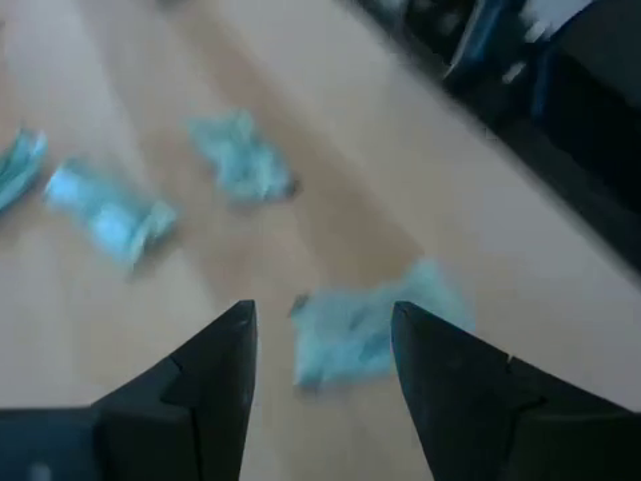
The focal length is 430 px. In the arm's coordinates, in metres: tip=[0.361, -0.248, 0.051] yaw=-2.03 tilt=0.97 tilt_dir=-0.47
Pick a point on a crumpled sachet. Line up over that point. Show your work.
Crumpled sachet: at (363, 332)
Going straight down, the gripper lands at: (317, 368)
Offset right in the picture ~ 0.016 m
Offset up in the picture ~ 0.011 m
Picture right, in the arm's axes = (cos(yaw), sin(yaw)) = (cos(-2.03), sin(-2.03)) = (-0.443, -0.896)
Picture up, in the arm's axes = (-sin(yaw), cos(yaw)) = (0.896, -0.443)
Move = offset right * picture right + offset up * picture up = 0.016 * (-0.443, -0.896) + 0.011 * (0.896, -0.443) = (0.003, -0.019) m
Goal = tip + move = (0.361, -0.248) + (0.003, -0.019) = (0.364, -0.267) m
Length of the move = sqrt(0.003**2 + (-0.019)**2) = 0.019 m
Lined up before moving (within 0.02 m)? 0.019 < 0.02, so yes
